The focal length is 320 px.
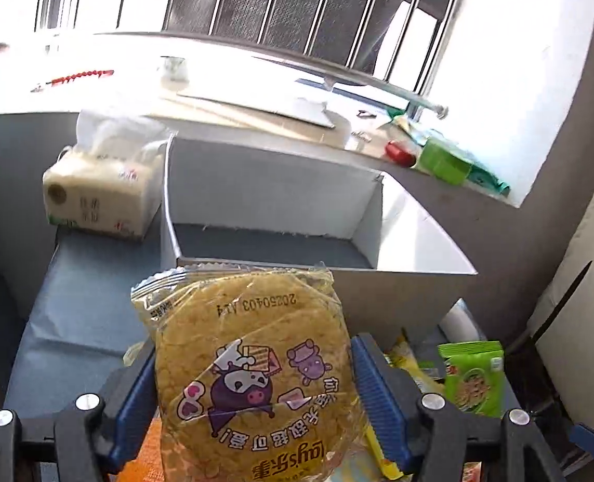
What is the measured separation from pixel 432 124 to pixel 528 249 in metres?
0.511

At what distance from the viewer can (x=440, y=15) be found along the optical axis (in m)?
0.763

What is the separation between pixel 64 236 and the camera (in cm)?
30.6

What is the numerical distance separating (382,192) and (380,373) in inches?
14.58

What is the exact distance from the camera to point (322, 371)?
10.0 cm

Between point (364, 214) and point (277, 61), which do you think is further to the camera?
point (277, 61)

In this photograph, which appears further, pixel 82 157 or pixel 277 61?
pixel 277 61

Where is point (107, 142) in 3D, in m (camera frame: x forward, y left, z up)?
(0.319, 0.221, 0.121)

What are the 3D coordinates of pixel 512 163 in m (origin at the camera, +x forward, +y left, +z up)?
(0.663, -0.555, 0.200)

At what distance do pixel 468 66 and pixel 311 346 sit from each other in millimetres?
1045

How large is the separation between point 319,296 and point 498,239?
0.750m

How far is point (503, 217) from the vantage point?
25.24 inches

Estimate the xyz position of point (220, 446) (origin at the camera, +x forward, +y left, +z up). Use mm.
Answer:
(79, 22, -61)

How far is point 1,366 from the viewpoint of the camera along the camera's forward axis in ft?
1.315

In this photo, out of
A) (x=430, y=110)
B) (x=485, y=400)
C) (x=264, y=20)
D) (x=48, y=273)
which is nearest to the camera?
(x=485, y=400)

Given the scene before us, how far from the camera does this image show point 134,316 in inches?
10.34

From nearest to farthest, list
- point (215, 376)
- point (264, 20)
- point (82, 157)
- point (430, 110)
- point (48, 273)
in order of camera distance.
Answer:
point (215, 376) < point (48, 273) < point (82, 157) < point (264, 20) < point (430, 110)

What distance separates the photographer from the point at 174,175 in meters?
0.347

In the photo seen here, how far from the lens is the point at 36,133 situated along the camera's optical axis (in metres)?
0.315

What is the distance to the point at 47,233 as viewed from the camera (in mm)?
407

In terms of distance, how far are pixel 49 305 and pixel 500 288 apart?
1.042 m

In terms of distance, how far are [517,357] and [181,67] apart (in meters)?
1.588
